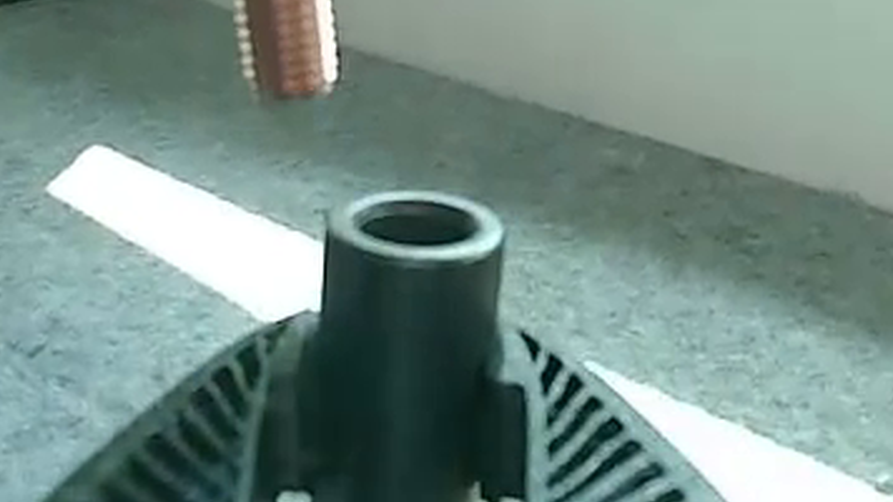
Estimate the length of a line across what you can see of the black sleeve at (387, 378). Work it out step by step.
Actual size ≈ 1.9 cm
Opposite edges: (318, 376), (498, 382)
Size in pixels = √((498 - 318)² + (382 - 376)²) = 180 px
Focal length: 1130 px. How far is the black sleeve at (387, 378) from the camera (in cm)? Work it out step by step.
Depth = focal length × actual size / size in pixels = 1130 × 1.9 / 180 = 11.9 cm
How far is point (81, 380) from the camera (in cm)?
37.2
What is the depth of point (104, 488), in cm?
9.3
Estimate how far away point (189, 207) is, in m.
0.483
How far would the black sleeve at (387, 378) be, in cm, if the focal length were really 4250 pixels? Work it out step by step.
Depth = focal length × actual size / size in pixels = 4250 × 1.9 / 180 = 44.9 cm
